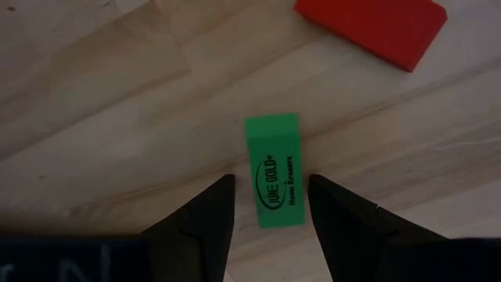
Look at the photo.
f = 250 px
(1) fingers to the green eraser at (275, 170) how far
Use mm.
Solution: 12 millimetres.
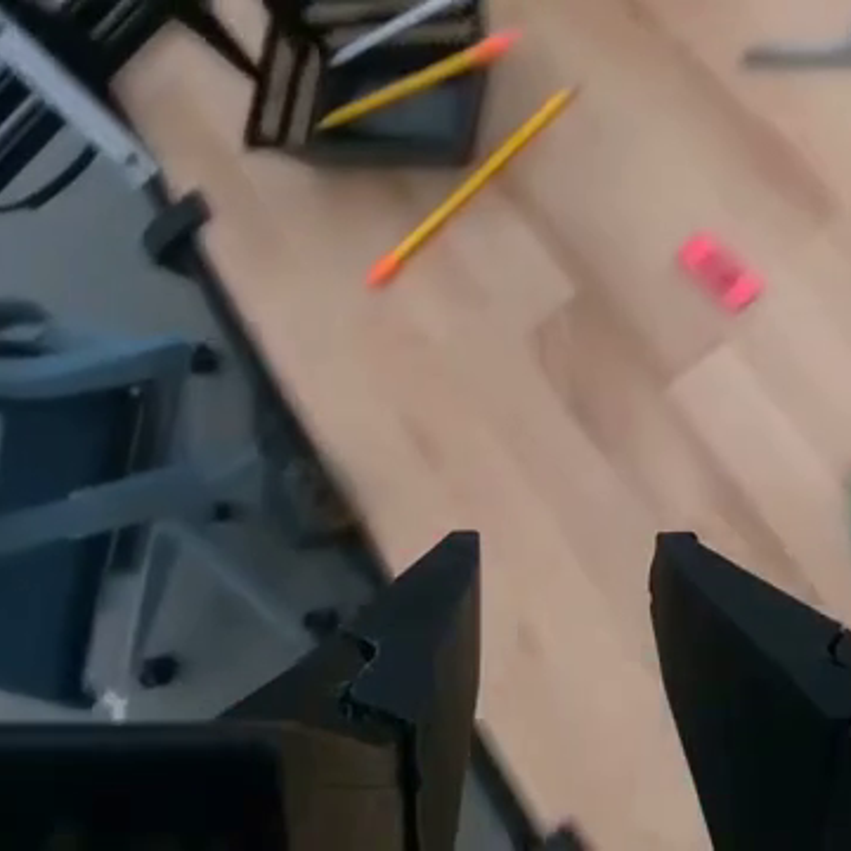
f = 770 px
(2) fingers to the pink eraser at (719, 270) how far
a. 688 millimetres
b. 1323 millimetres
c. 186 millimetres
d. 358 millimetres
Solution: d
